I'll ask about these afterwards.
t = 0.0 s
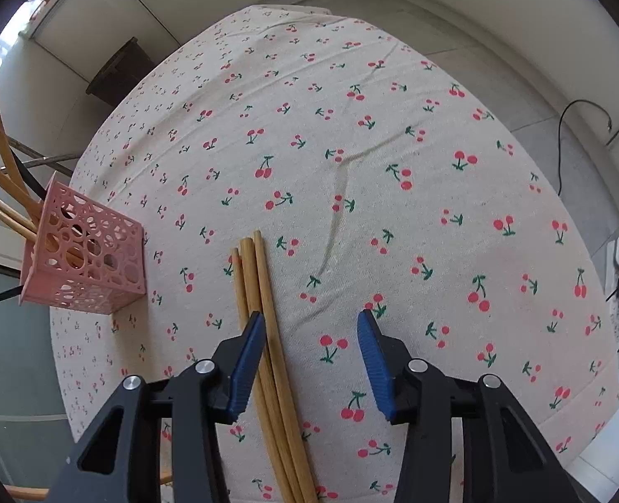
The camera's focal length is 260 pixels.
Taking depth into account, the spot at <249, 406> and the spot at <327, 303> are 79 millimetres apart.
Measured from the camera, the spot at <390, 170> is 136 millimetres away.
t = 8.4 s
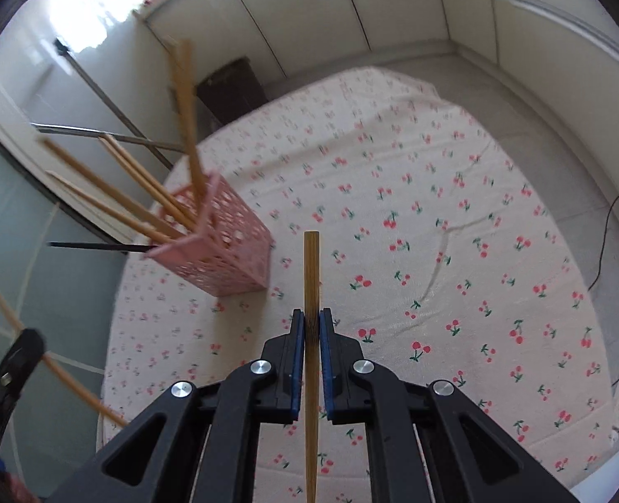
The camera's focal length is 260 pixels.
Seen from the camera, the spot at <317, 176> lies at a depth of 293 millimetres.
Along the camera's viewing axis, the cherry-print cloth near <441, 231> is 203 millimetres out.
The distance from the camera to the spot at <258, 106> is 877 millimetres.
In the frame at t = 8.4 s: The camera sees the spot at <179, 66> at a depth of 117 millimetres.
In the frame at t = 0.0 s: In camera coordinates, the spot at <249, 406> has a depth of 128 millimetres.
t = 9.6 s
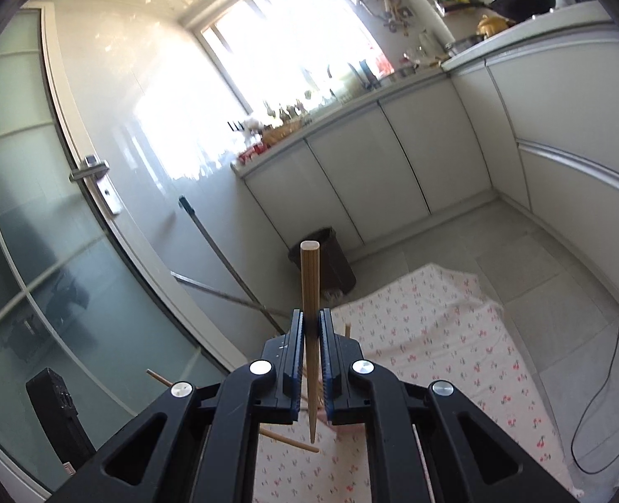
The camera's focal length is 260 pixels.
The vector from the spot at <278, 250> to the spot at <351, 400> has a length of 1312 millimetres.
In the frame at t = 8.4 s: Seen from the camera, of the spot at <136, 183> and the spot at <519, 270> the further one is the spot at <136, 183>.
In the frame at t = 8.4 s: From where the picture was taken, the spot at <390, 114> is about 294 millimetres away.
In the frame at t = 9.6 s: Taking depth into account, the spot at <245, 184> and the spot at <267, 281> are 550 millimetres apart.
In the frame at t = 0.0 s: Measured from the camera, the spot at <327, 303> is 130 millimetres away.
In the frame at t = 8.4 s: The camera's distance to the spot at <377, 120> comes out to 295 millimetres.
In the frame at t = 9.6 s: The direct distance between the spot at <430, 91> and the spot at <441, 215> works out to 654 millimetres.
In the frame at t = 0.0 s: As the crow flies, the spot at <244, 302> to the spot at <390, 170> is 113 millimetres.
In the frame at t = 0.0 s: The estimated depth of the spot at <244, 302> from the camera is 141 millimetres.
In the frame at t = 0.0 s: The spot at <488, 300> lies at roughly 105 millimetres from the camera.
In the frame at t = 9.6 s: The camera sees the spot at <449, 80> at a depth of 880 millimetres.
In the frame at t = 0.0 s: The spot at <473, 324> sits 105 millimetres from the camera.
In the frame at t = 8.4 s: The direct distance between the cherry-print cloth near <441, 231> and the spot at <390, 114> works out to 189 millimetres.
